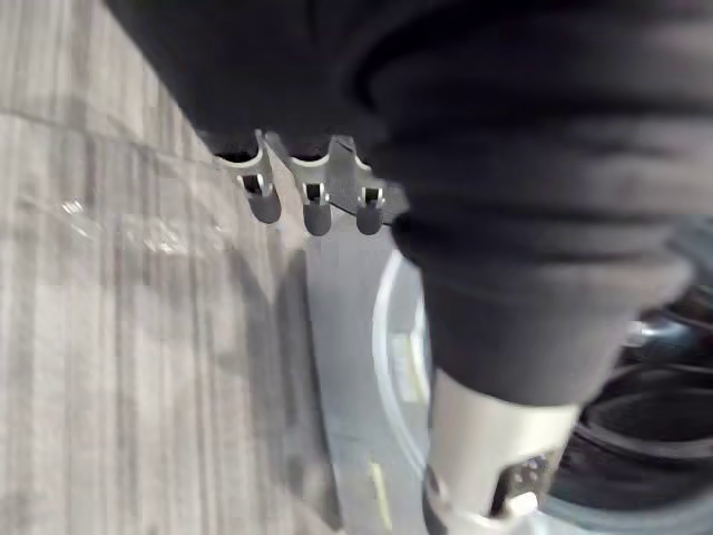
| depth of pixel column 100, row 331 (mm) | 452 |
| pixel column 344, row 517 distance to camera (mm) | 582 |
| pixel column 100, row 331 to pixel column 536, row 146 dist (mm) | 566 |
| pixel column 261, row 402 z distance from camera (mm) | 581 |
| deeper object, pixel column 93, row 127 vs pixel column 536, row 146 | pixel column 93, row 127 |
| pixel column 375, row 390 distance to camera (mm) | 512 |
